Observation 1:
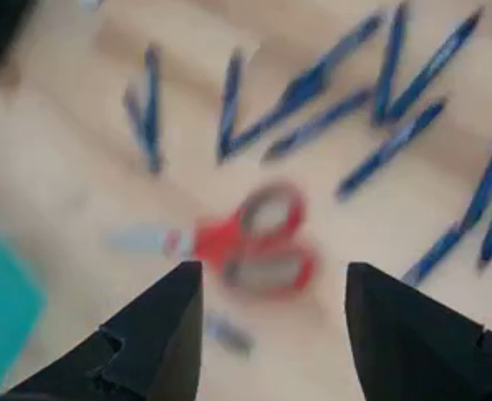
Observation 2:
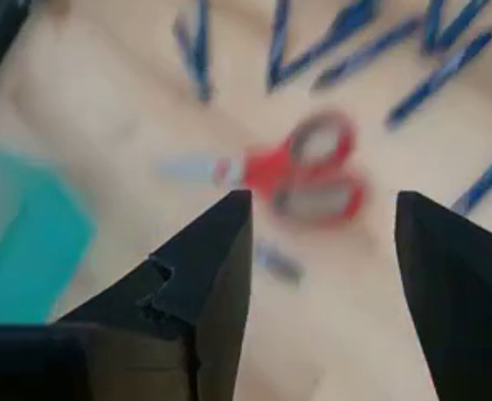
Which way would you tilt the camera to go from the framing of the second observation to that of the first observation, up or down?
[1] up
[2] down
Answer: 1
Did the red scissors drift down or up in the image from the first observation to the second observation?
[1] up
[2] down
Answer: 1
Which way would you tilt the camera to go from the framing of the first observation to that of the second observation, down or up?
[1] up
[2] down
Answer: 2
